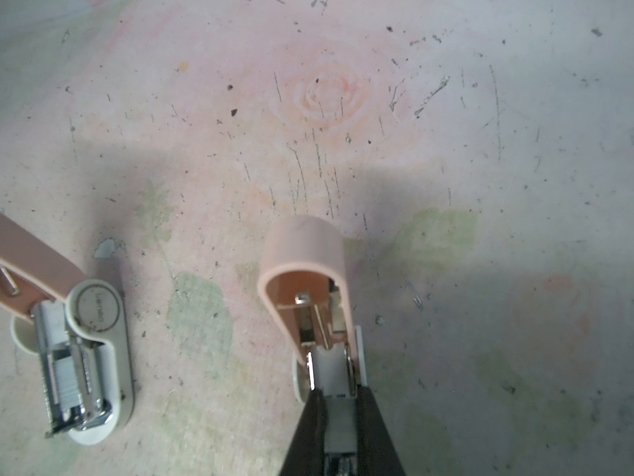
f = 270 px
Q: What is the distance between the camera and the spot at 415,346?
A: The spot at 415,346 sits about 0.12 m away.
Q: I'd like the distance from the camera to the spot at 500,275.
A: I'd say 0.12 m.
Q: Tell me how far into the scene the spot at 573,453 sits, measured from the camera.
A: Estimated at 0.10 m.
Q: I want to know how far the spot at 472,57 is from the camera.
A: Looks like 0.14 m.
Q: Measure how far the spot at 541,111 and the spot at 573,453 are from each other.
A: That's roughly 0.15 m.
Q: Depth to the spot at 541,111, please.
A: Close to 0.13 m.
